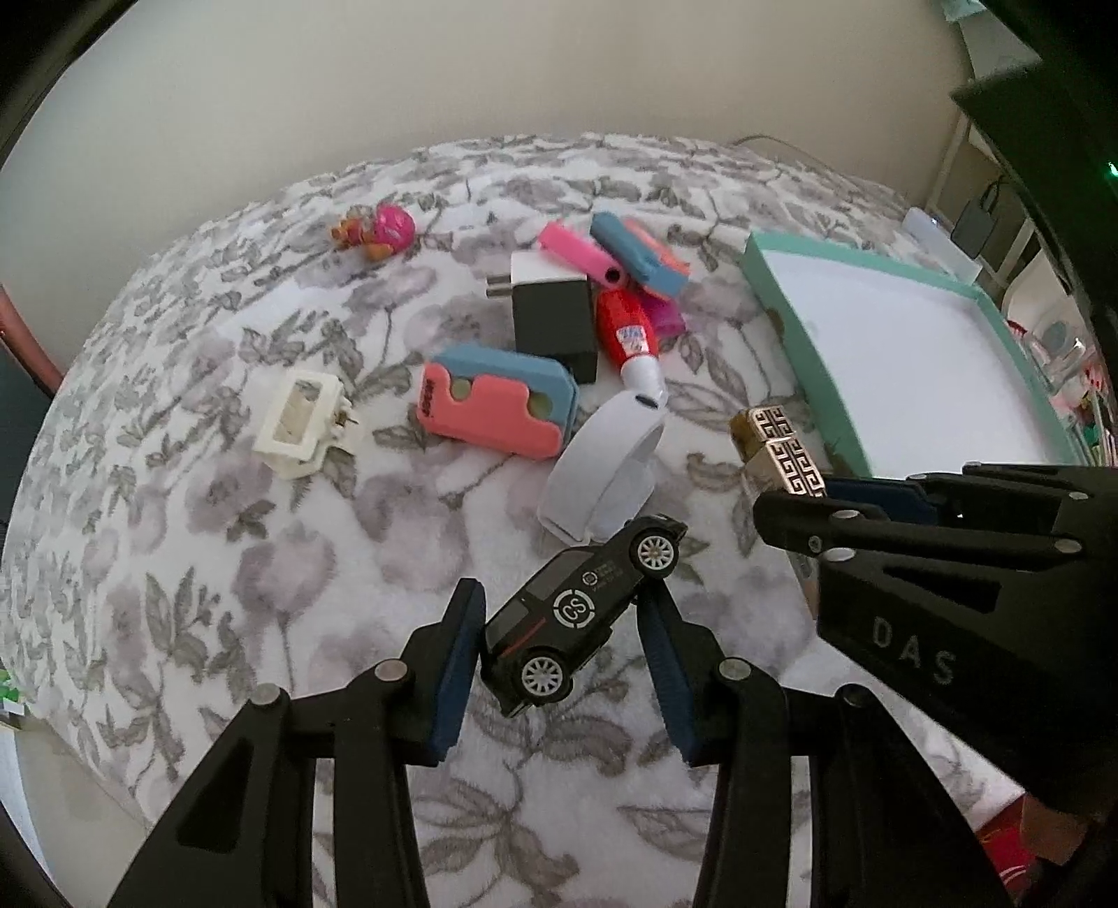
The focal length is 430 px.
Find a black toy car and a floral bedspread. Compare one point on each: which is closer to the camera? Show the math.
Black toy car: at (560, 616), depth ≈ 10.4 cm
Floral bedspread: at (312, 578), depth ≈ 17.0 cm
Comparison: 10.4 < 17.0
Answer: black toy car
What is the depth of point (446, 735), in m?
0.069
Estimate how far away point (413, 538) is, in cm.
17.8
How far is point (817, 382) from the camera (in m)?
0.187
